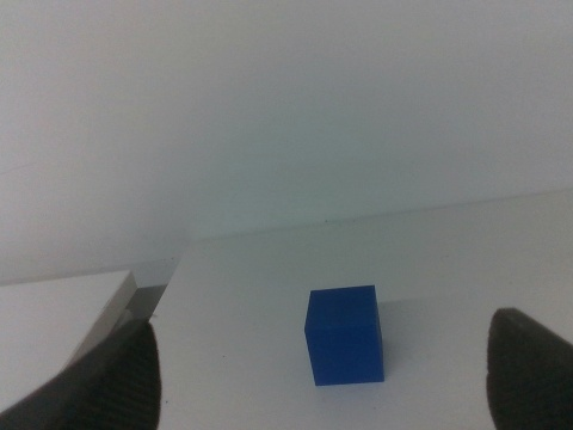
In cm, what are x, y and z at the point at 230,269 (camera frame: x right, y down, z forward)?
(-6.0, 5.9, 58.8)

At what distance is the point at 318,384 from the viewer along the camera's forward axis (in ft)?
1.291

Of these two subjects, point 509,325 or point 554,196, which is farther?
point 554,196

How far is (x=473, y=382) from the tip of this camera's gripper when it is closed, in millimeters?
289

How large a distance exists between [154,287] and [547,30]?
533 millimetres

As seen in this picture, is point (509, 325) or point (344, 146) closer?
point (509, 325)

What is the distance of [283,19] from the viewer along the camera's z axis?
0.551 m

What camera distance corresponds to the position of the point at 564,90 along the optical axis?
1.838ft

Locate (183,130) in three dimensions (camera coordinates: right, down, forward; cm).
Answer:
(-11.6, -9.5, 61.2)

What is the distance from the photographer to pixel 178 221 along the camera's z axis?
0.663 meters

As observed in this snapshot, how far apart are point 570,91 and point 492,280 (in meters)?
0.236

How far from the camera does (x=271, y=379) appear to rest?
16.22 inches

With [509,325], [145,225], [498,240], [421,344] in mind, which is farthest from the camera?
[145,225]

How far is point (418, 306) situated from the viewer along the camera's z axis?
18.14 inches

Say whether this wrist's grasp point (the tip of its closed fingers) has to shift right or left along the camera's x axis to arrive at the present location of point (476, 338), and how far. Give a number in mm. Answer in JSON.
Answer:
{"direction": "right", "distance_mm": 137}

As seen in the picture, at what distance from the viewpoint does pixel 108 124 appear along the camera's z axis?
0.616 m

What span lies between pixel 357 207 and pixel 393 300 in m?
0.183

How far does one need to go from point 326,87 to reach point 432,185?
16.7 cm

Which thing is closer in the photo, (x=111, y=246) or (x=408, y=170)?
(x=408, y=170)

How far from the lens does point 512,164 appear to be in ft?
1.967

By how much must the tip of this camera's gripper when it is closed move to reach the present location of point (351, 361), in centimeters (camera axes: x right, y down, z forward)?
(3.8, 7.2, 26.1)

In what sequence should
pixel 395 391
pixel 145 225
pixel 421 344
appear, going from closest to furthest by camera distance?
pixel 395 391 → pixel 421 344 → pixel 145 225

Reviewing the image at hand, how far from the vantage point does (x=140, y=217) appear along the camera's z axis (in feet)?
2.184

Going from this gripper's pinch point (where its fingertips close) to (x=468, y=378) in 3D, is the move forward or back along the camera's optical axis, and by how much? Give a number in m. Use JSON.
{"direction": "forward", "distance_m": 0.254}

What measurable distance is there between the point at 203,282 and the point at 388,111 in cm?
27.0

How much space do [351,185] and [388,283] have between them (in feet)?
0.525

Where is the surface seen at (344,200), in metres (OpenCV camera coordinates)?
(0.068, -0.018, 0.634)
